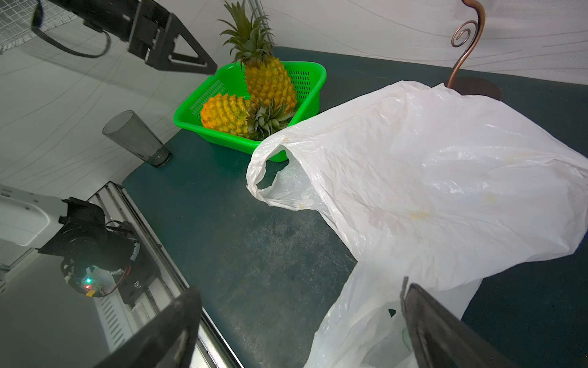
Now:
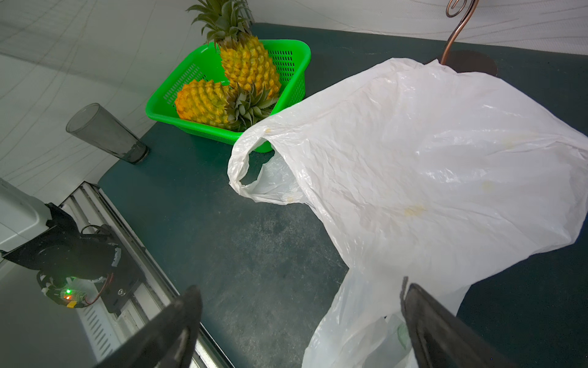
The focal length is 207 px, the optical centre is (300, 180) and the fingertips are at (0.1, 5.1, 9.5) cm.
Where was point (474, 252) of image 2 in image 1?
[475, 253]
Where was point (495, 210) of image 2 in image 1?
[497, 218]
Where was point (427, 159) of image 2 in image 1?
[433, 171]
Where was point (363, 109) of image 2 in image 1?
[373, 123]
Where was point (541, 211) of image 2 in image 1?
[540, 222]
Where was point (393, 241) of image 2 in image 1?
[399, 239]
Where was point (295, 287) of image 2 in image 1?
[303, 289]
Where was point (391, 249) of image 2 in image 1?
[397, 245]
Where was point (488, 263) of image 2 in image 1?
[488, 263]
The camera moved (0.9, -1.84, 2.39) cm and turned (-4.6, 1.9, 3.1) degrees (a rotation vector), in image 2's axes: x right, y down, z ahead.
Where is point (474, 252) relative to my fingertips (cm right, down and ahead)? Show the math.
Match in image 1: (475, 253)
Lens distortion: small
With the camera's turn undone = (475, 253) rotated by (4.6, -1.9, -3.1) degrees = (463, 224)
Parallax in y = 224 - 252 = -28 px
Pixels from centre = 224 - 180 = 44 px
Depth = (focal length * move down - pixels from centre * move ahead) / parallax = (207 * (-1.84) - 44 * 2.39) / (-28) = (-380.88 - 105.16) / (-28) = -486.04 / (-28) = 17.4 cm
Right of the camera ≈ 14.7 cm
Down from the camera ≈ 5.7 cm
From the fingertips = (right, down, depth) - fingertips = (14.7, 5.7, 17.4) - (0.1, 5.1, 9.5) = (14.6, 0.6, 7.9) cm
Between the fingers? no
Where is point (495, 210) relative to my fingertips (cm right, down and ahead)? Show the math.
Match in image 1: (497, 218)
Lens distortion: small
With the camera's turn undone = (497, 218) rotated by (4.6, -1.9, -3.1) degrees = (484, 190)
Parallax in y = 190 - 210 = -20 px
Pixels from centre = 190 - 180 = 10 px
Depth = (focal length * move down - pixels from centre * move ahead) / parallax = (207 * (-1.84) - 10 * 2.39) / (-20) = (-380.88 - 23.9) / (-20) = -404.78 / (-20) = 20.2 cm
Right of the camera = (x - centre x) * depth / focal length = (495 - 300) * 20.2 / 207 = 19.0 cm
Down from the camera = (y - centre y) * depth / focal length = (210 - 180) * 20.2 / 207 = 2.9 cm
From the fingertips = (right, down, depth) - fingertips = (19.0, 2.9, 20.2) - (0.1, 5.1, 9.5) = (18.9, -2.2, 10.7) cm
Between the fingers? no
